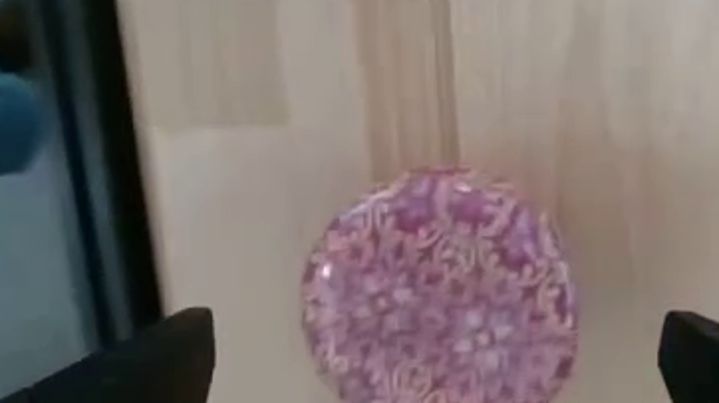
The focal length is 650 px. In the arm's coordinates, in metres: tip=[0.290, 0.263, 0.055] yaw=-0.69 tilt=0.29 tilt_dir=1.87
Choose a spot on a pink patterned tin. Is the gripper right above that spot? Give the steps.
Pink patterned tin: at (439, 304)
Spot straight below the gripper: (467, 290)
Gap right in the image ≈ -0.006 m
Gap up in the image ≈ -0.004 m
Image right, in the arm's axes = (cos(yaw), sin(yaw)) = (cos(-0.69), sin(-0.69)) = (0.771, -0.637)
Image up, in the arm's axes = (-sin(yaw), cos(yaw)) = (0.637, 0.771)
Move = gap right × image right + gap up × image up = -0.006 × (0.771, -0.637) + (-0.004) × (0.637, 0.771) = (-0.007, 0.001) m
New position = tip + move = (0.290, 0.263) + (-0.007, 0.001) = (0.283, 0.264) m
Length of the move = √((-0.007)² + 0.001²) = 0.007 m
Lined up (within 0.02 m)? 0.007 < 0.02, so yes
